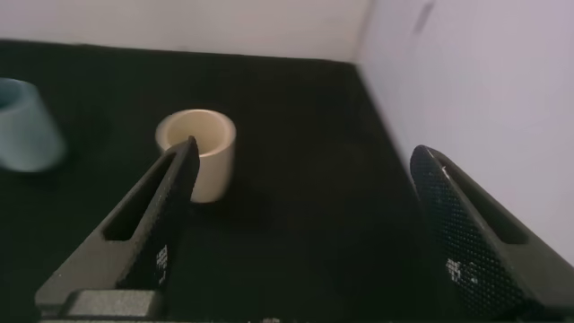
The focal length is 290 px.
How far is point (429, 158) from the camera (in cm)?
10.8
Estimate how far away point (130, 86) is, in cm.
51.4
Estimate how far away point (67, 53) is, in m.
0.548
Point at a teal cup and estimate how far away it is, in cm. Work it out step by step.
Pixel: (25, 125)
Edges: (34, 85), (34, 172)
Size in the image = 172 - 85 = 87 px
True size ≈ 11.3 cm
Depth = focal length × true size / size in the image = 290 × 11.3 / 87 = 37.7 cm
